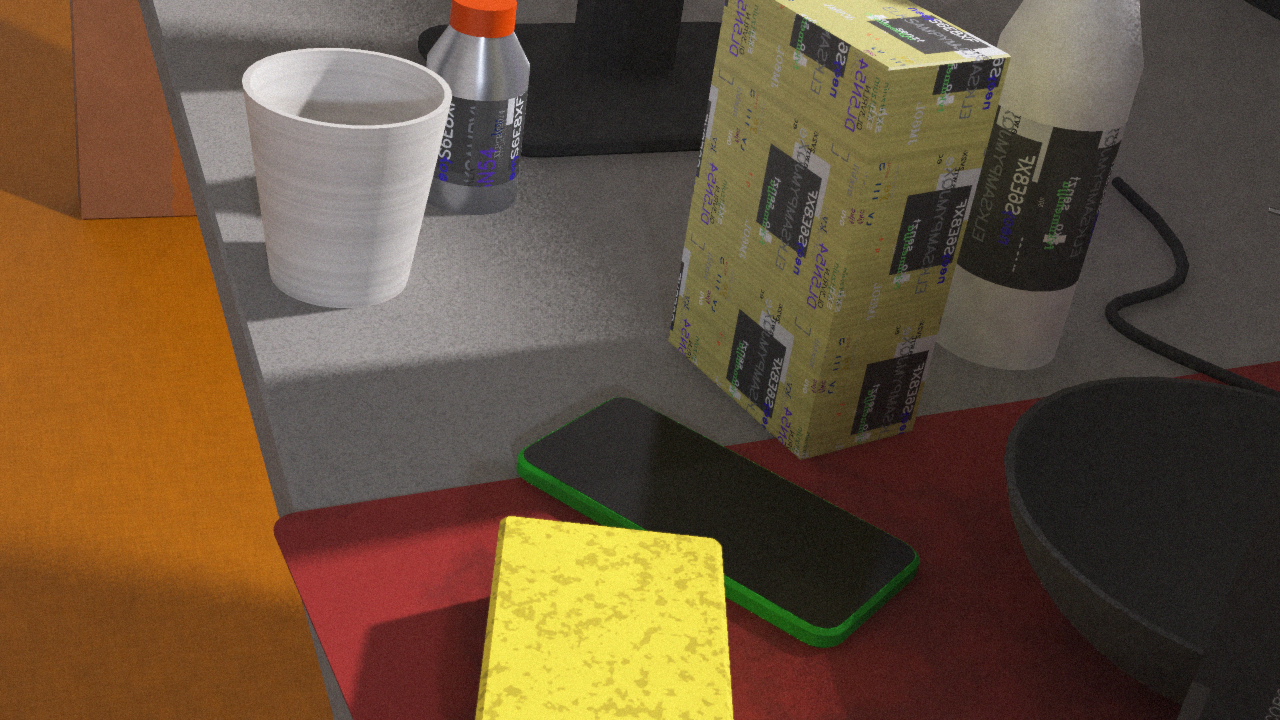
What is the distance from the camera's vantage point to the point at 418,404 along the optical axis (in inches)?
25.27

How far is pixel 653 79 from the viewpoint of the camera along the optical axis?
3.105ft

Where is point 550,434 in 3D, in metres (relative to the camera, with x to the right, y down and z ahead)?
(-0.034, 0.028, 0.620)

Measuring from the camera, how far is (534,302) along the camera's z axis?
72.4 cm

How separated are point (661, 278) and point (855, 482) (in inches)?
6.60

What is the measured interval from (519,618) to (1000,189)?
12.42 inches

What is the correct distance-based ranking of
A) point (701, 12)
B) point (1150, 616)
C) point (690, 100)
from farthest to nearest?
point (701, 12), point (690, 100), point (1150, 616)

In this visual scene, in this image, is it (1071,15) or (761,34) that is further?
(1071,15)

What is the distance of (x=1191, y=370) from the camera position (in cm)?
75.3

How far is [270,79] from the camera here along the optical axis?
2.271 feet

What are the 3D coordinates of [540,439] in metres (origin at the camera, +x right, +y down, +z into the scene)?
(-0.037, 0.030, 0.616)

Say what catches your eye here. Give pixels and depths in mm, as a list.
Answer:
- bottle [480, 108]: 761 mm
- phone [729, 501]: 598 mm

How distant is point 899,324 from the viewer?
63.2cm

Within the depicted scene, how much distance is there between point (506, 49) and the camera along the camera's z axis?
759 mm

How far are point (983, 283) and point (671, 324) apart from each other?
0.14 meters

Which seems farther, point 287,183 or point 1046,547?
point 287,183

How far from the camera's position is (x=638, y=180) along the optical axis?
849 millimetres

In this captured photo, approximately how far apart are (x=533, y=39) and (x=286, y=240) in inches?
13.24
